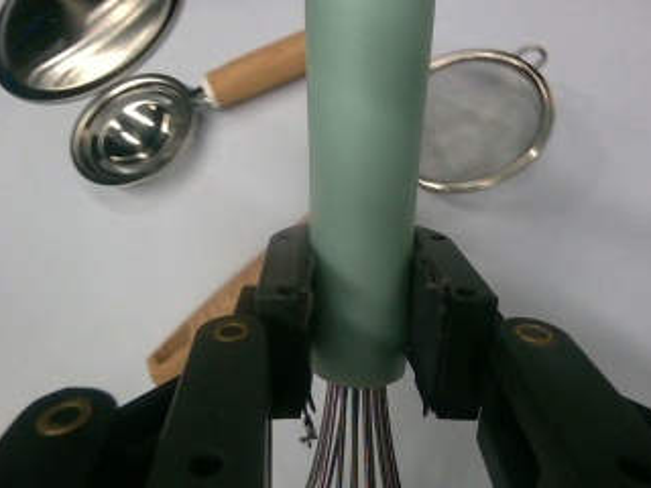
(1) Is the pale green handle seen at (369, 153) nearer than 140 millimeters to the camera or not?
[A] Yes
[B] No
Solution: A
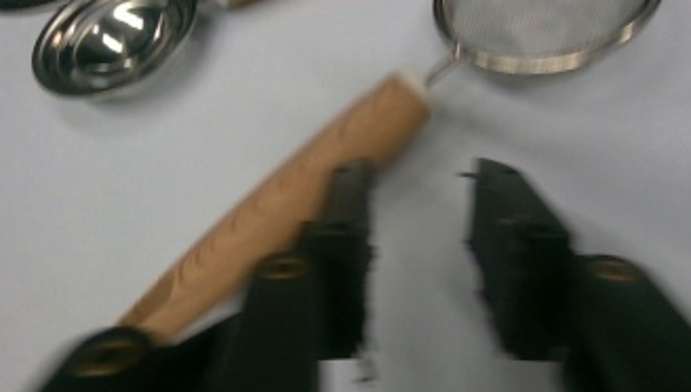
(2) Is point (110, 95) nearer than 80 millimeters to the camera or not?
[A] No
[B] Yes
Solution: A
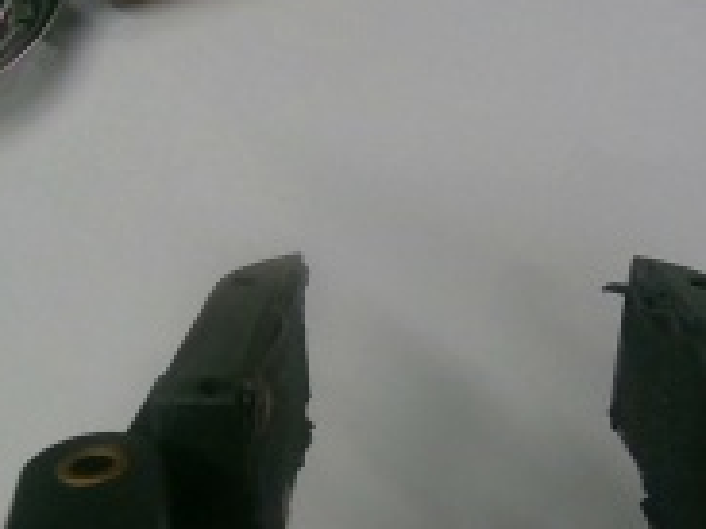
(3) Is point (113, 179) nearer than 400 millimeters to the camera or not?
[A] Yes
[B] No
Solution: A
